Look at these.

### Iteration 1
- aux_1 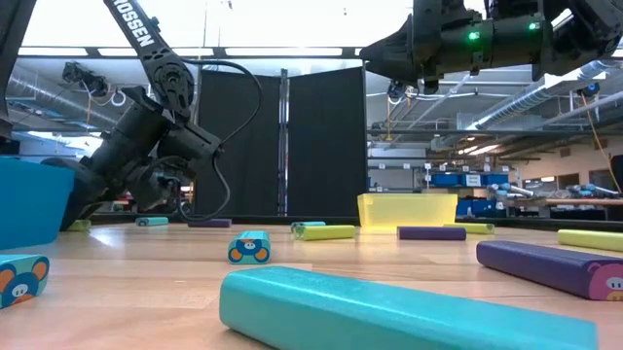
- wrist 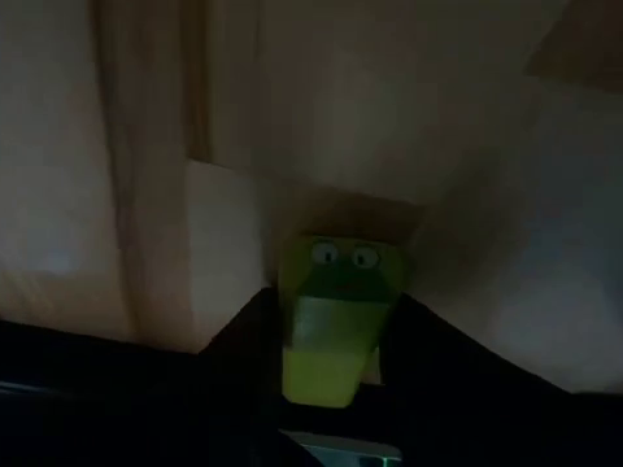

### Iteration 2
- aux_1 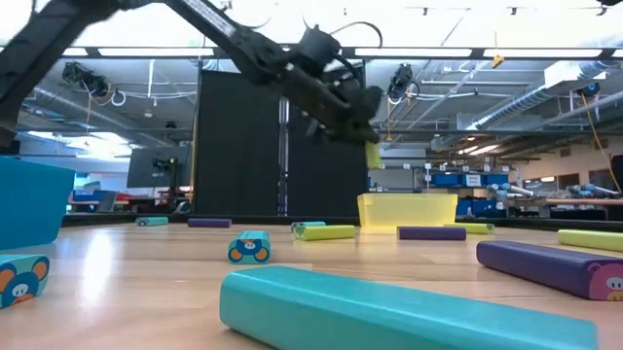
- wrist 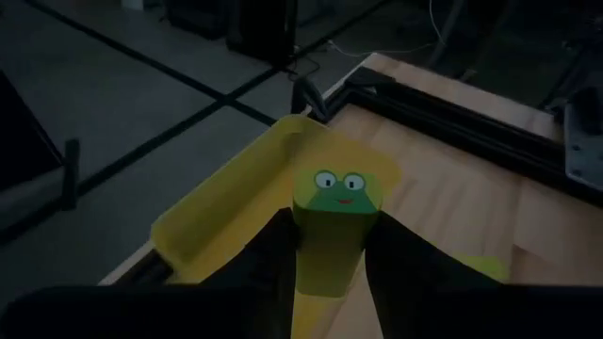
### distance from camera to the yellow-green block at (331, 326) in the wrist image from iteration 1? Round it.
approx. 9cm

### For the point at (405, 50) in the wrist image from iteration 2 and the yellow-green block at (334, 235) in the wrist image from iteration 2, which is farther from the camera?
the point at (405, 50) in the wrist image from iteration 2


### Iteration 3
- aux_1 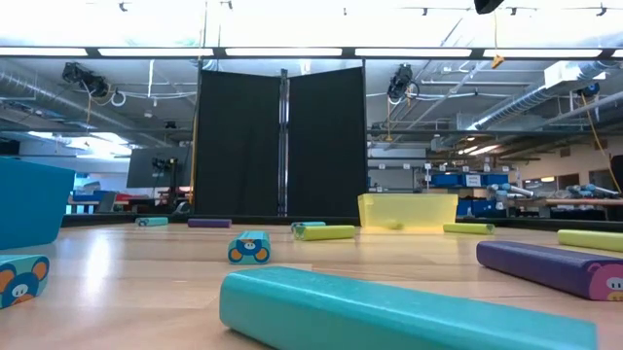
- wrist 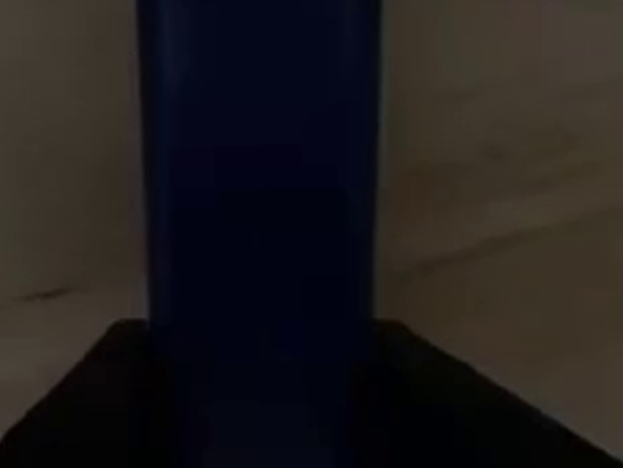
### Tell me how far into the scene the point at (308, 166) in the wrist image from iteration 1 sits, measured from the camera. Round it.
approx. 8cm

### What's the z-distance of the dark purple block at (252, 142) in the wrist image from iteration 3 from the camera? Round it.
approx. 9cm

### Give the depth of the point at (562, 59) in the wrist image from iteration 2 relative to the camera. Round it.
approx. 229cm

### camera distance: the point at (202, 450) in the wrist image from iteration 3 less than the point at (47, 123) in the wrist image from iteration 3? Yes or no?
yes

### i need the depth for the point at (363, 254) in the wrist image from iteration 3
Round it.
approx. 9cm

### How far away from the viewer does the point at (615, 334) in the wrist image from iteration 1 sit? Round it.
approx. 11cm

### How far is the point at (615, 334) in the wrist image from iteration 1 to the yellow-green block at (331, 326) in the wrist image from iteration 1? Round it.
approx. 8cm

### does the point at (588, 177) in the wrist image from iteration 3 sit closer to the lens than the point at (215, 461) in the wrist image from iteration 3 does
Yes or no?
no

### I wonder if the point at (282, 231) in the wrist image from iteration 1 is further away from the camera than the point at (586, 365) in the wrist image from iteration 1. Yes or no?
no

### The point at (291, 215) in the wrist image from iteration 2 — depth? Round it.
approx. 10cm

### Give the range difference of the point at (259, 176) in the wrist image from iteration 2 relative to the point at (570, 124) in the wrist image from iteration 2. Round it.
approx. -12cm

